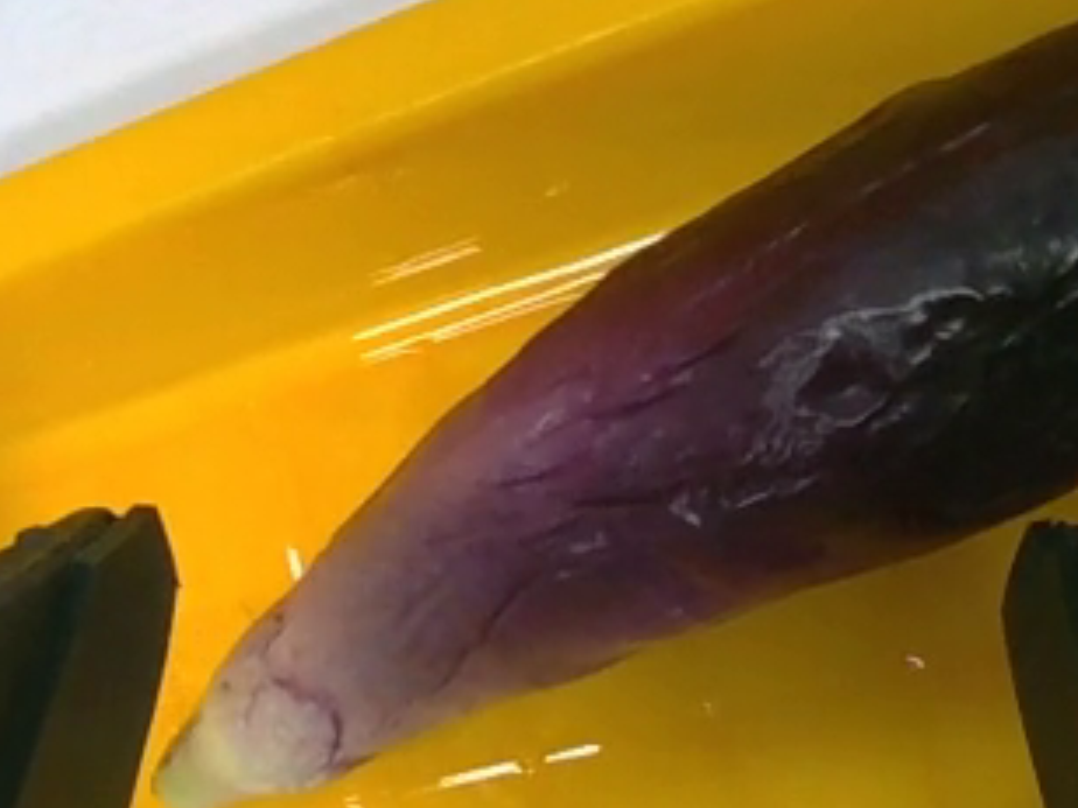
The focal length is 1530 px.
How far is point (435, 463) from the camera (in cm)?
16.7
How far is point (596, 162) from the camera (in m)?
0.162
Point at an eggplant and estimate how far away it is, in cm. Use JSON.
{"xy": [1055, 264], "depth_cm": 13.7}
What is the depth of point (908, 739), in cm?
18.1
